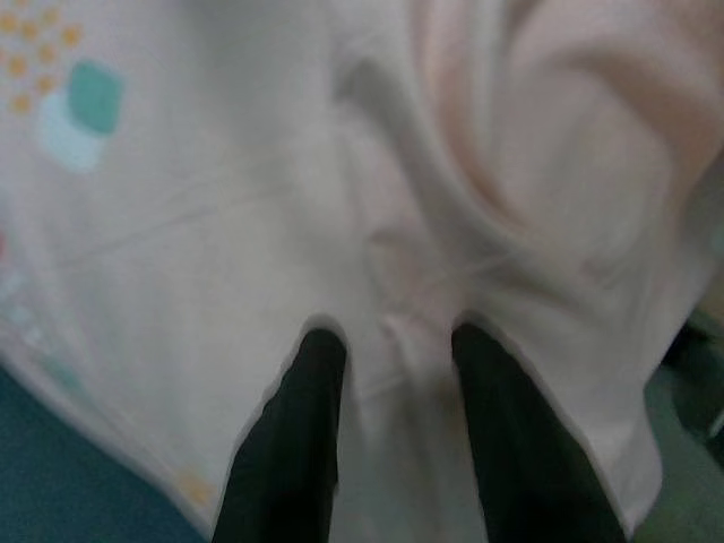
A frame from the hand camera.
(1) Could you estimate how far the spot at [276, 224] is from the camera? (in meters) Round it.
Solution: Depth: 0.12 meters.
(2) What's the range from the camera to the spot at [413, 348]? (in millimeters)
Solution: About 110 millimeters.
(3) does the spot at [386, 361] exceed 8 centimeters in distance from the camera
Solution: Yes.
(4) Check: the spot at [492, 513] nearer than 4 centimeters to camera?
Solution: No.
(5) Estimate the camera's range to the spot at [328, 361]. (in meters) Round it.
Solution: I'd say 0.09 meters.
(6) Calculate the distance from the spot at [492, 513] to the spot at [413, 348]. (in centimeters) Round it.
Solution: About 4 centimeters apart.
